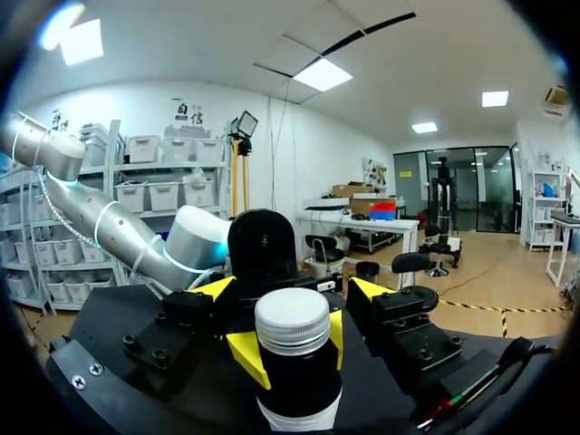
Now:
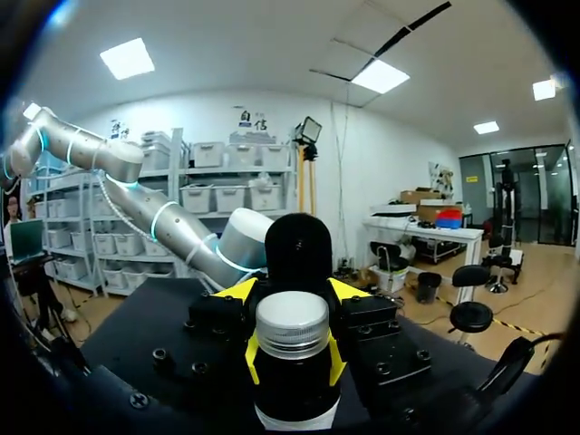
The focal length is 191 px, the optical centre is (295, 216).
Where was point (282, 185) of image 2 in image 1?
[215, 181]
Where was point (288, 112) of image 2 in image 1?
[225, 106]
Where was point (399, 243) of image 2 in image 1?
[333, 235]
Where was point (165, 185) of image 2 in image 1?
[100, 183]
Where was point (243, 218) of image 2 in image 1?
[191, 217]
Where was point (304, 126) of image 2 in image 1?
[240, 120]
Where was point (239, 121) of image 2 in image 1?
[176, 114]
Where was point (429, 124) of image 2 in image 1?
[365, 122]
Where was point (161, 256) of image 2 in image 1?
[100, 263]
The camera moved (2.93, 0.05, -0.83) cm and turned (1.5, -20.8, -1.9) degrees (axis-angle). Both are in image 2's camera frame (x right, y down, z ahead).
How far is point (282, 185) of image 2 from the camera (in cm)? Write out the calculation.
In image 1: (215, 181)
Lens distortion: too large to triangulate
Depth ~ 208.9 cm
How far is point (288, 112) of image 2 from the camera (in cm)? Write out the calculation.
In image 1: (225, 106)
Lens distortion: too large to triangulate
Depth ~ 216.7 cm
